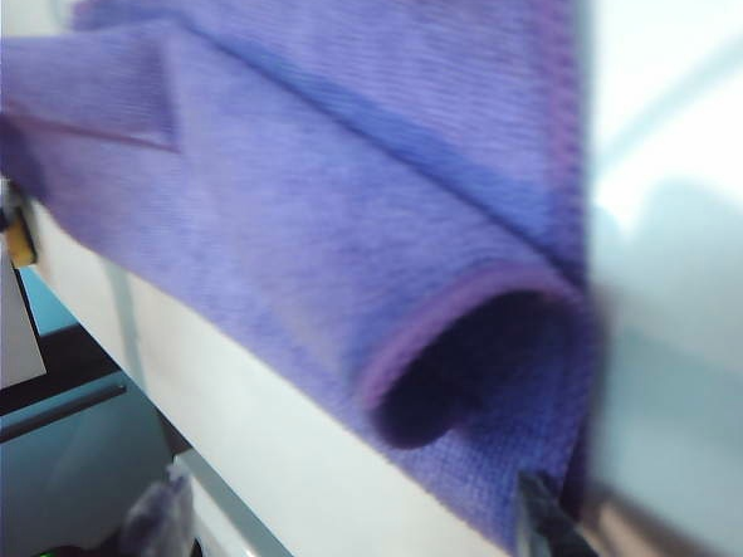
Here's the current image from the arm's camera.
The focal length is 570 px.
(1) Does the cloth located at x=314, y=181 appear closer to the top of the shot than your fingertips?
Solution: yes
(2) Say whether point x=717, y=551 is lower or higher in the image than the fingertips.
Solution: lower
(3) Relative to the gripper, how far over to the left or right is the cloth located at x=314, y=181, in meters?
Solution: left 0.015 meters
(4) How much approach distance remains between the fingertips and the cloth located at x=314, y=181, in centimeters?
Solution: 6.5 centimeters
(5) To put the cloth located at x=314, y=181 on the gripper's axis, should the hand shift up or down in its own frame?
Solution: up
